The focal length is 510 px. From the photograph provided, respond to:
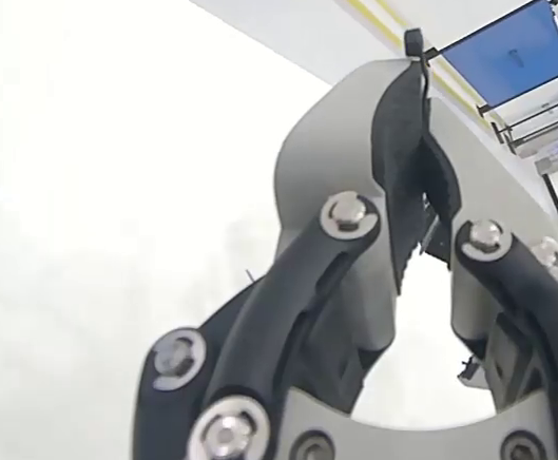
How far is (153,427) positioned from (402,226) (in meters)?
0.063

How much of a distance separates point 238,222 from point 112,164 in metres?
0.107

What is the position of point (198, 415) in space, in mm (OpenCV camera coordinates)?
(-9, 22, 73)

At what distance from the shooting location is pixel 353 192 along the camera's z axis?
0.307ft

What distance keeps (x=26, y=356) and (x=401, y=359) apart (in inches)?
13.91

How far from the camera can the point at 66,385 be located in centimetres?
27.8

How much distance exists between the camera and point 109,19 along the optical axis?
0.356 m

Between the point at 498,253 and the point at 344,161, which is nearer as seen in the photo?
the point at 498,253

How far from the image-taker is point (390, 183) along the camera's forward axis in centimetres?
10.8

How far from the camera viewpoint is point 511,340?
0.266 ft

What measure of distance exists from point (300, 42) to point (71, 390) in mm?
1926

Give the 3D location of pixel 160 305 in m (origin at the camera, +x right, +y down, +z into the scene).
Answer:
(-0.065, 0.041, 0.330)

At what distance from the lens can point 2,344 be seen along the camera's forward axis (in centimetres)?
26.0

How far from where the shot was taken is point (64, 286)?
289mm

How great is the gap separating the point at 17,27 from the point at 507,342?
313 mm

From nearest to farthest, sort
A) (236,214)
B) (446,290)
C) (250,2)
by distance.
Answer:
(236,214) → (446,290) → (250,2)

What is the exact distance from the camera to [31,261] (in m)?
0.279

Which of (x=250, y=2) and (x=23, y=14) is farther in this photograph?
(x=250, y=2)

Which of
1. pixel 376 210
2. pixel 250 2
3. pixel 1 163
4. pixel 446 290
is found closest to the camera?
pixel 376 210

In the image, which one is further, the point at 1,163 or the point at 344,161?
the point at 1,163

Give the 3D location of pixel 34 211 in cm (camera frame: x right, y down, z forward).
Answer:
(-11.8, -1.1, 28.6)

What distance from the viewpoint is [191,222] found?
368 millimetres
